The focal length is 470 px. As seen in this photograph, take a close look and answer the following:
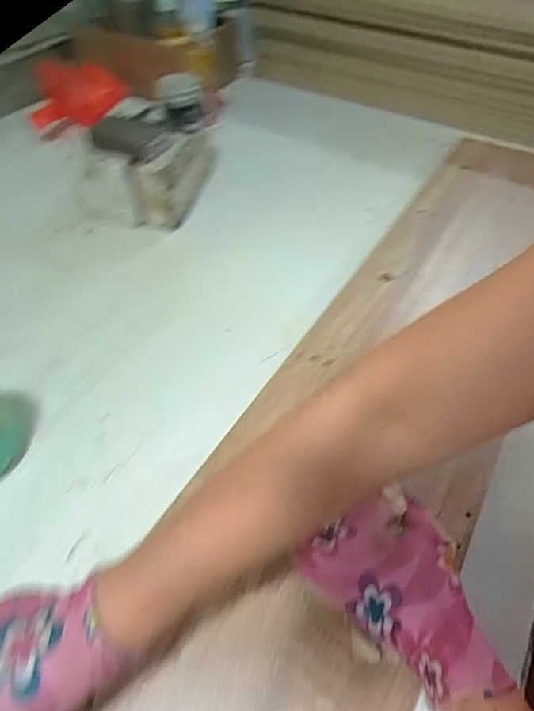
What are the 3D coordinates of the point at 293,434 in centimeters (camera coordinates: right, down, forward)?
(1.6, 4.7, 27.9)

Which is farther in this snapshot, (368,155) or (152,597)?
(368,155)

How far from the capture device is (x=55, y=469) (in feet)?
1.502

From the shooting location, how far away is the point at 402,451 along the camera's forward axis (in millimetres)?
268

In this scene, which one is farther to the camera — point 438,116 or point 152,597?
point 438,116

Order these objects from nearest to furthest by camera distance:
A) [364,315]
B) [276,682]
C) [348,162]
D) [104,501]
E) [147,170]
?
[276,682]
[104,501]
[364,315]
[147,170]
[348,162]

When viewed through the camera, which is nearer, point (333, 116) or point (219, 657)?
point (219, 657)

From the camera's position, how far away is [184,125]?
775 millimetres

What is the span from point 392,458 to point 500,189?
67.7 cm

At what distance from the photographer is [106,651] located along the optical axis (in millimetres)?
252

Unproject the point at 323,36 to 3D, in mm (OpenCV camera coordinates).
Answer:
(130, -731, 1069)

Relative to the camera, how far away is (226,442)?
457 millimetres

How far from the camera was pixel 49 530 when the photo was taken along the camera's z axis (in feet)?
1.396

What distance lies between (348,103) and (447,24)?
26.0cm

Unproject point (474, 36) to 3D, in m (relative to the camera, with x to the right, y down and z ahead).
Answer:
(0.441, -0.676, 0.988)

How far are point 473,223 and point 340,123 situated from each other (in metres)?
0.471

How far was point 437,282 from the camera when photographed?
0.620 m

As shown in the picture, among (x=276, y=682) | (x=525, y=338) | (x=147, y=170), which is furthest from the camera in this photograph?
(x=147, y=170)

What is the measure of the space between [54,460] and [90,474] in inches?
1.63

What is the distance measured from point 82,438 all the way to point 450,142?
91.5 cm

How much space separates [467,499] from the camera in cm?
41.4

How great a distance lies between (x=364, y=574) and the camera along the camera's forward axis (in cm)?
32.6

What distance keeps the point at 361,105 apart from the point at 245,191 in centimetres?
46.9
